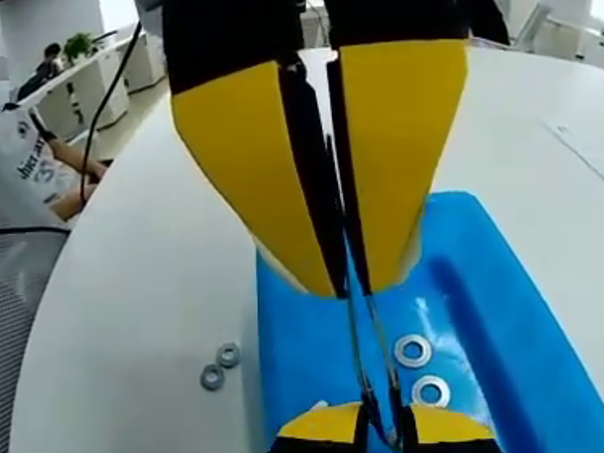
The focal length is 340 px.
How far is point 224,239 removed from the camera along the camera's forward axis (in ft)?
0.842

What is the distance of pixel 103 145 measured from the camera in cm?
259.3

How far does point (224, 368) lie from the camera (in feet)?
0.578

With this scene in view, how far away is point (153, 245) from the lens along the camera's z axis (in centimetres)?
26.6

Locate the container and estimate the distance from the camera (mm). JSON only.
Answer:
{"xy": [516, 342], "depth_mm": 129}

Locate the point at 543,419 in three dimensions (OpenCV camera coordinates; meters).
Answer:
(0.101, 0.086, 0.104)

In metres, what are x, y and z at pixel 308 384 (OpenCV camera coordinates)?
(0.000, 0.078, 0.159)

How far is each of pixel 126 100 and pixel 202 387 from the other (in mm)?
3823

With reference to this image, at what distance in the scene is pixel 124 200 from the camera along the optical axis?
0.330m

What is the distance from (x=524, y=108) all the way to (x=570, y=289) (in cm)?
33.1

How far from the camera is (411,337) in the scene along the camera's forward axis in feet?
0.542

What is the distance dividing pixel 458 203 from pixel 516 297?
0.214 feet

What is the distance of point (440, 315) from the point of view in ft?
0.574

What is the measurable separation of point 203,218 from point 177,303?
87mm

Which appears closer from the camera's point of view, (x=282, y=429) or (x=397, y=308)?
(x=282, y=429)

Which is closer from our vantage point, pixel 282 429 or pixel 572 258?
pixel 282 429

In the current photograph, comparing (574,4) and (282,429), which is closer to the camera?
(282,429)

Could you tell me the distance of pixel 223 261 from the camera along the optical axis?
0.783 feet
